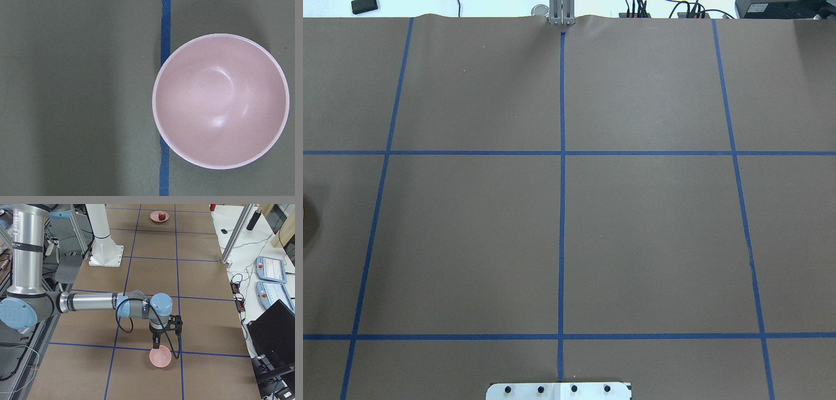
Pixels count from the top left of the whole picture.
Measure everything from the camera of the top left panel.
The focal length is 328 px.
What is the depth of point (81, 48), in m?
0.35
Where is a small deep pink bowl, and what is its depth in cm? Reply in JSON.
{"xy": [221, 99], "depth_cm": 34.6}
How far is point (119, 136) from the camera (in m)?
0.35
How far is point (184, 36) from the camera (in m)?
0.35
